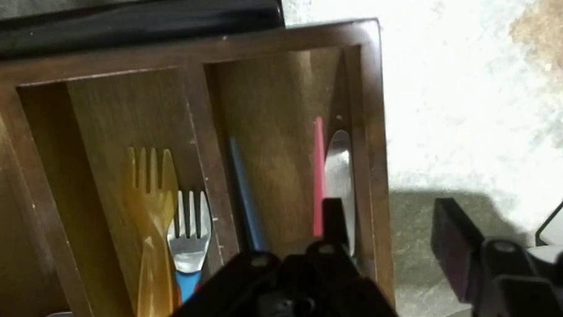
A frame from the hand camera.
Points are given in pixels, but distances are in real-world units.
the spot at pixel (x=481, y=156) → the spot at pixel (x=69, y=86) length - 90.0 centimetres
can see the wooden tray - true
the spot at pixel (x=422, y=277) z-depth - 101.7 centimetres
sensor-to-steel fork distance - 24.7 centimetres
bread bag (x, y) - not in the image
